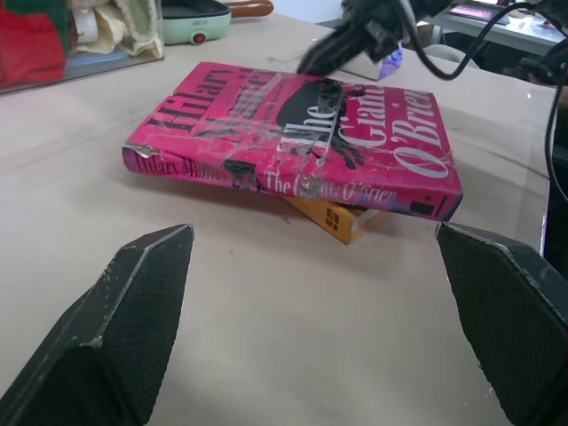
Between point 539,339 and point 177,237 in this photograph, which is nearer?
point 539,339

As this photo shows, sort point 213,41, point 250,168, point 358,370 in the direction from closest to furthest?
point 358,370 → point 250,168 → point 213,41

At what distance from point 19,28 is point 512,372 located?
18.90 inches

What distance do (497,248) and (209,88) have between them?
28.6 cm

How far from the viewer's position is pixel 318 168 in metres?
0.23

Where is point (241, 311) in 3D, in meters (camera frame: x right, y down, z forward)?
(-0.024, 0.054, 0.196)

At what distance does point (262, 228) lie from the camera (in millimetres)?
255

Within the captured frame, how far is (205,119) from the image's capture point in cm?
26.9

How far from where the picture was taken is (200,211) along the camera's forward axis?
0.26 metres

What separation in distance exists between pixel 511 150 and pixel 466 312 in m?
0.40

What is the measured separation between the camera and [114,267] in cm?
6.9

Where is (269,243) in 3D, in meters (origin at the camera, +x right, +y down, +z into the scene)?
(-0.010, 0.020, 0.244)

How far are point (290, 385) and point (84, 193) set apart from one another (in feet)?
0.67

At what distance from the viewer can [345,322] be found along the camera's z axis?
19.9 centimetres

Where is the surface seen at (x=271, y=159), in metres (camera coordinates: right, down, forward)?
(-0.009, -0.037, 0.235)

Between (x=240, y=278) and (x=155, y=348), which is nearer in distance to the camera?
(x=155, y=348)

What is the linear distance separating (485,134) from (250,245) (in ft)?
1.15

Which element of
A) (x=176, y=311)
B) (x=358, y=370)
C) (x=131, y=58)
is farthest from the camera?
(x=131, y=58)

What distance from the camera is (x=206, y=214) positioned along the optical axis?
260 millimetres

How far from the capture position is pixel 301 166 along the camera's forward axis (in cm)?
23.0

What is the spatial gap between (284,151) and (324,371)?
0.461ft

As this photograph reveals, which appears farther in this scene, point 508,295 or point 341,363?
point 341,363

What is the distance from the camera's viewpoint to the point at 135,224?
242 millimetres
